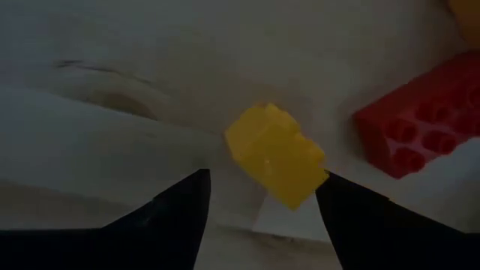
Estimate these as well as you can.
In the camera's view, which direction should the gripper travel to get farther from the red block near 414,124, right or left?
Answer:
left
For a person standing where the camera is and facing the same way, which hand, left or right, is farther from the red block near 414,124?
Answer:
left
